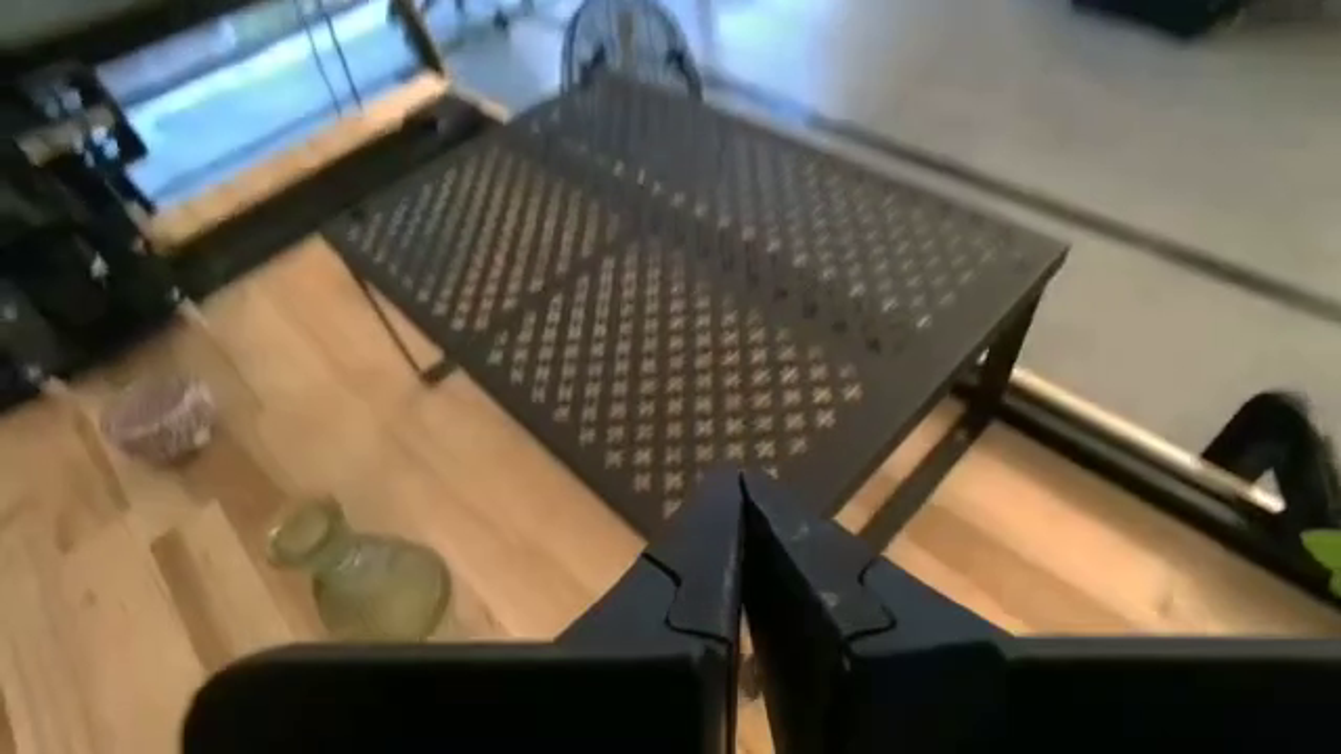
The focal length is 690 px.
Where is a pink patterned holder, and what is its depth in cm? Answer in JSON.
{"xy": [160, 415], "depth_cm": 44.6}
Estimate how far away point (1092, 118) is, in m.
1.894
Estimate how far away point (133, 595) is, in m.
0.404
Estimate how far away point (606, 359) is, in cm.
28.5
